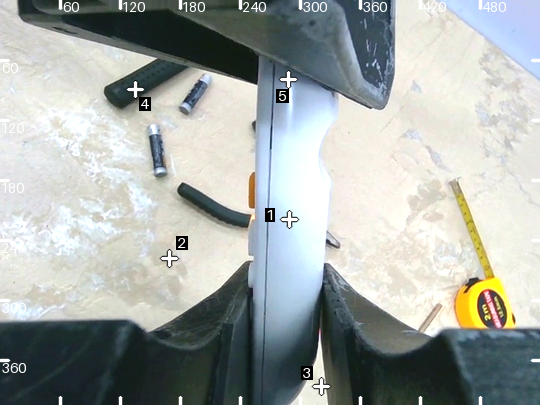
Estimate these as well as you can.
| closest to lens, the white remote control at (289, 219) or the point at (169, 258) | the white remote control at (289, 219) |
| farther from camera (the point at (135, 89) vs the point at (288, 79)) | the point at (135, 89) |
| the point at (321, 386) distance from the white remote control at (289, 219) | 235 millimeters |
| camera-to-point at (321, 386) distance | 286 millimeters |
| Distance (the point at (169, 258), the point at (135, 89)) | 136 millimeters |
